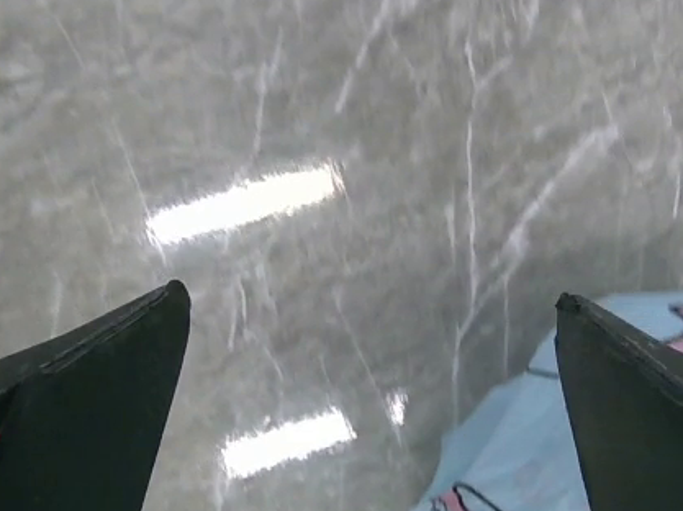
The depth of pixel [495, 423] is 30 cm.
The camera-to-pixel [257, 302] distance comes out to 38 cm.
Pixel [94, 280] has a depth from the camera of 38 cm.
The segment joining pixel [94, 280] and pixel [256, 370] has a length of 11 cm.
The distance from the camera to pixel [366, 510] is 38 cm.
